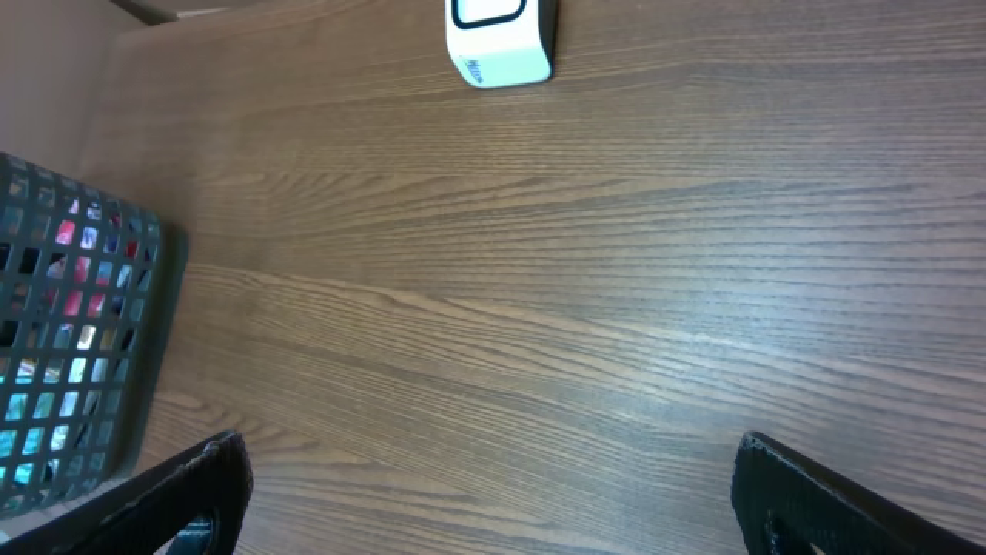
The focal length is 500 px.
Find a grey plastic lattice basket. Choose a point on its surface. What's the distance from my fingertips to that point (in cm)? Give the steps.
Where the fingertips would meet: pixel (487, 458), depth ≈ 9.5 cm
Grey plastic lattice basket: pixel (90, 252), depth ≈ 52.6 cm
Ahead = object depth − fingertip depth = 52.6 − 9.5 = 43.1 cm
Right of the fingertips ≈ -42.4 cm
Down from the fingertips ≈ -6.0 cm
Distance = √(ahead² + right² + down²) = √(43.1² + (-42.4)² + (-6.0)²) = 60.8 cm
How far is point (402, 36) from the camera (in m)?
0.564
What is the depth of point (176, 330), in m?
0.637
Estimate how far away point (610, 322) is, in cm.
40.0
